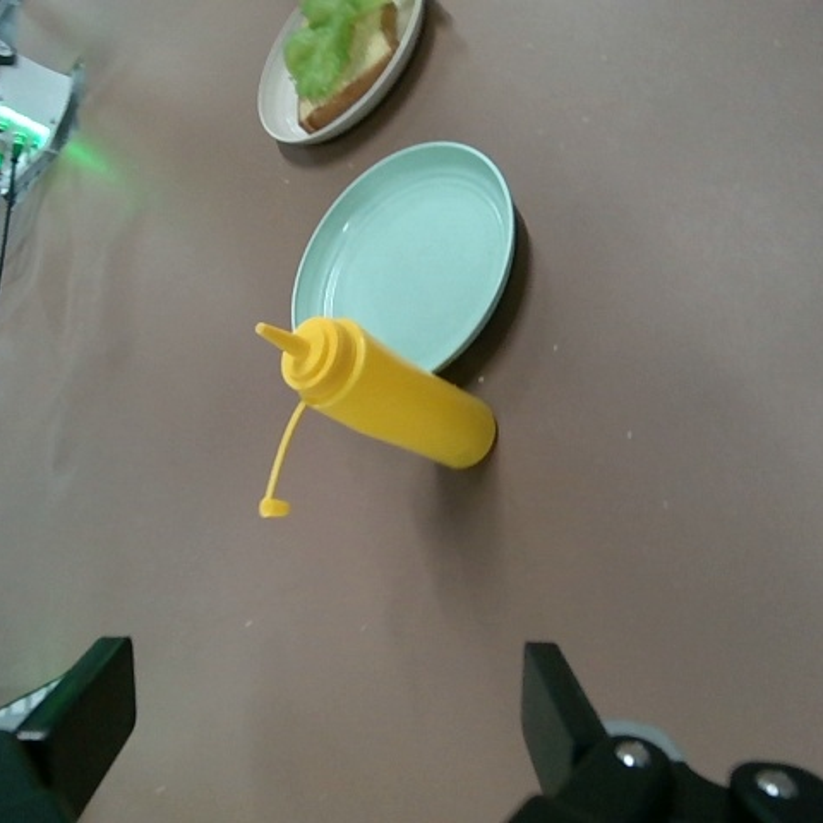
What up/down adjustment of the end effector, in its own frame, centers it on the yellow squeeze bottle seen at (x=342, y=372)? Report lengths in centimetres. Go 6 centimetres up.
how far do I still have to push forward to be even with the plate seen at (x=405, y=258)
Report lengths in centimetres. 36 centimetres ahead.
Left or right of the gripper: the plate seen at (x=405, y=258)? Right, as far as I can tell.
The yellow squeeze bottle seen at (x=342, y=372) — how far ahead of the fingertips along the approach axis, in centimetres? Close to 15 centimetres.
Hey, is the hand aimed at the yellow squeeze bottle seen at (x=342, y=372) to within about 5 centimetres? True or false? False.
